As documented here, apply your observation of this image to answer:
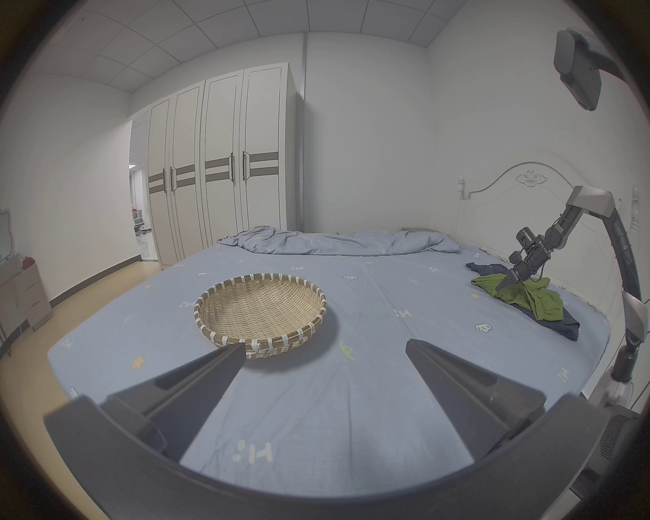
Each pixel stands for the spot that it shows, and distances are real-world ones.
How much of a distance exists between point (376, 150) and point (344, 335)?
1.913 metres

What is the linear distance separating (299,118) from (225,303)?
192.7 centimetres

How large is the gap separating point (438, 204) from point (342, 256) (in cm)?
151.2

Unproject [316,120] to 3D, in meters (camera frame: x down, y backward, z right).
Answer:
(-1.463, -1.539, -0.096)

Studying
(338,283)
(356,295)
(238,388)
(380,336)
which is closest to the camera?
(238,388)

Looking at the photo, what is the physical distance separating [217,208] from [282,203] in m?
0.603

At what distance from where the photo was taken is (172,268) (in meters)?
0.691

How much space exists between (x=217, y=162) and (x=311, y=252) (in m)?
1.195

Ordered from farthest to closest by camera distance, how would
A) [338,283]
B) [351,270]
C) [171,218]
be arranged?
[171,218]
[351,270]
[338,283]

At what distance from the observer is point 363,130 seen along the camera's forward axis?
5.155 ft

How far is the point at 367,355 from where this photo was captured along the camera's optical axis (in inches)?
12.08

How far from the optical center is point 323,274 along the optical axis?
67.0cm

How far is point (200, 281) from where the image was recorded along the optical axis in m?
0.588

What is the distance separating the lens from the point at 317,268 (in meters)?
0.727

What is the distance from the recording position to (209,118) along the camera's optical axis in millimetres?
1076

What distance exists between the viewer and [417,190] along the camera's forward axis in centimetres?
177.7

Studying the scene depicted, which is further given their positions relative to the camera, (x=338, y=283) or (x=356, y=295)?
(x=338, y=283)

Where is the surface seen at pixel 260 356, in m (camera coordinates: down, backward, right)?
(0.159, -0.256, -0.107)

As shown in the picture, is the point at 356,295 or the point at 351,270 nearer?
the point at 356,295

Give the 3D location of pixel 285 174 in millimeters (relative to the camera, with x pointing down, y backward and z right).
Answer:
(-676, -1294, -318)

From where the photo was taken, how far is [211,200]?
4.362 feet

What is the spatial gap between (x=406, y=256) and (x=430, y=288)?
0.373 metres
